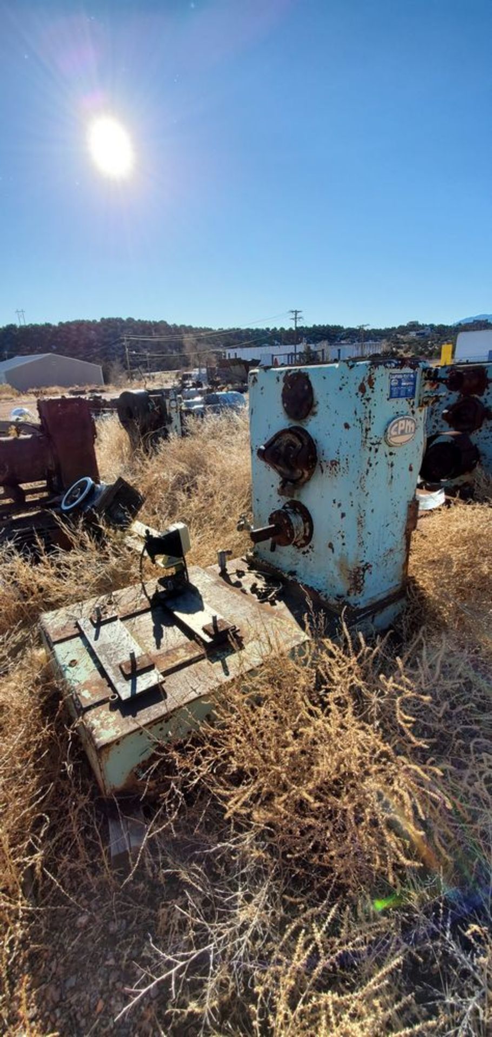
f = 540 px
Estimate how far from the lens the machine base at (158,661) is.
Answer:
Roughly 2.05 m.
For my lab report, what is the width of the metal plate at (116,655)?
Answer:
Roughly 0.17 m.
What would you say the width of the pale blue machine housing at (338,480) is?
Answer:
Roughly 0.71 m.
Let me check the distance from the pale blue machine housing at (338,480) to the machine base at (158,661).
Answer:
Roughly 1.02 m.
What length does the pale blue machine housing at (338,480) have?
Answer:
Roughly 1.11 m.
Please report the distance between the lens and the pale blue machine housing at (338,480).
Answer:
Roughly 2.25 m.
